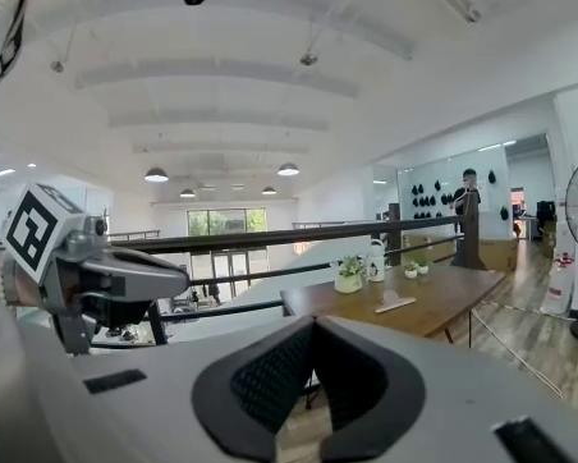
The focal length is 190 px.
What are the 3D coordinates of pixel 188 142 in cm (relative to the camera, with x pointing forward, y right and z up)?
(459.5, -272.3, 231.0)

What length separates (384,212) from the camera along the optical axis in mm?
4558

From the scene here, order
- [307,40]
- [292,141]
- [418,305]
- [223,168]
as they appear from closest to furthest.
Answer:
[418,305] < [307,40] < [292,141] < [223,168]

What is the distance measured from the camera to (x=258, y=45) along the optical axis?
2.24 m

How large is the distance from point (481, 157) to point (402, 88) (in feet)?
7.21

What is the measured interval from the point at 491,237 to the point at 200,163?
24.747 feet

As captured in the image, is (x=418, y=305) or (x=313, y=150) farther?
(x=313, y=150)

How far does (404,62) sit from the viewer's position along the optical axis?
209.4cm

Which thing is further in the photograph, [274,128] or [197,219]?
[197,219]

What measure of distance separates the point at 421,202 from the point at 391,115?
2604 millimetres

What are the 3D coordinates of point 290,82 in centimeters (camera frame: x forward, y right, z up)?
(305.0, -3.0, 280.3)

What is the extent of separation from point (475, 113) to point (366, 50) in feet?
6.48

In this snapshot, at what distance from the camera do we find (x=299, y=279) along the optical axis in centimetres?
134.1

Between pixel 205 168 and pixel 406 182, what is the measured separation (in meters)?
6.00

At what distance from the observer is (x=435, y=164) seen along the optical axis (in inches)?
142.96

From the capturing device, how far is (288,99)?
11.620 ft

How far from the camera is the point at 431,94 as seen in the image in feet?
6.07

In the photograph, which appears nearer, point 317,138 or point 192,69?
point 192,69

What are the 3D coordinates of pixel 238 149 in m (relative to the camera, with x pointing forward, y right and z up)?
(4.910, -1.403, 2.209)

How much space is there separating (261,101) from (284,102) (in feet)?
1.62

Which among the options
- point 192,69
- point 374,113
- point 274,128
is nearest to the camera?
point 192,69

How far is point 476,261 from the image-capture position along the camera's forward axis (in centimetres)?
170.6

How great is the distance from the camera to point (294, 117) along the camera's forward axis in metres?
4.10
